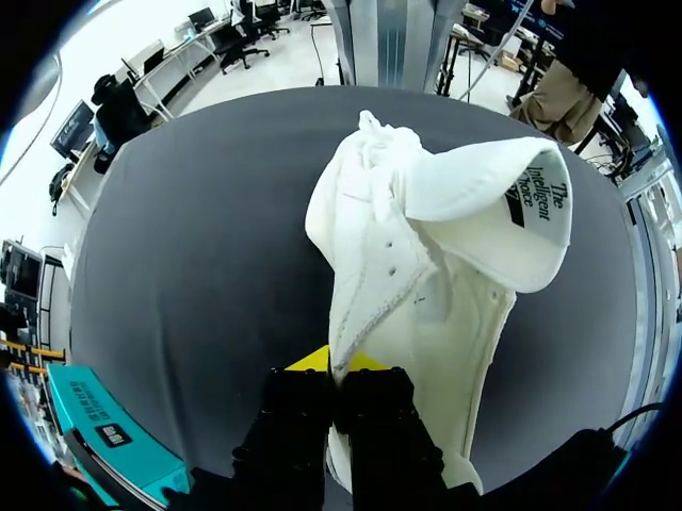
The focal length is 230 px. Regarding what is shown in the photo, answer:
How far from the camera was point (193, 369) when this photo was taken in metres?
0.20

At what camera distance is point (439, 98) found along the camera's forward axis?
0.956ft

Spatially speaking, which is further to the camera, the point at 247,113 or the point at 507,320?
the point at 247,113

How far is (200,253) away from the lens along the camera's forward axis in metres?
0.25

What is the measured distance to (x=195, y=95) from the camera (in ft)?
5.99

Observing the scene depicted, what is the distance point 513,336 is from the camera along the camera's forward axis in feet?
0.60

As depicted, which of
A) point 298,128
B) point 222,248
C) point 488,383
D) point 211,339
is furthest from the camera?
point 298,128

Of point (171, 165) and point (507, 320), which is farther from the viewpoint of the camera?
point (171, 165)

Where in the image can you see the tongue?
[496, 208]

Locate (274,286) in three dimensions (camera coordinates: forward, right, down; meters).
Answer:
(0.225, -0.067, 0.027)

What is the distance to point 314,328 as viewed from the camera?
8.22 inches

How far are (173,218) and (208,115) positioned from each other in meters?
0.26

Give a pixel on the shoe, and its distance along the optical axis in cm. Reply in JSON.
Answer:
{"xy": [415, 320], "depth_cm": 15.5}

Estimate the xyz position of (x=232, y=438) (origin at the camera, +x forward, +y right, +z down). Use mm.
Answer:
(178, -124, 206)

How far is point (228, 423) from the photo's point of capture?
0.605 feet

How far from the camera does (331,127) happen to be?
0.28 m

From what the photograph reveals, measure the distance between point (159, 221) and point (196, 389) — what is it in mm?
260

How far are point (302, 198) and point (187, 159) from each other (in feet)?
0.86

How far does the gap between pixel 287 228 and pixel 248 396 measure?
0.625 ft
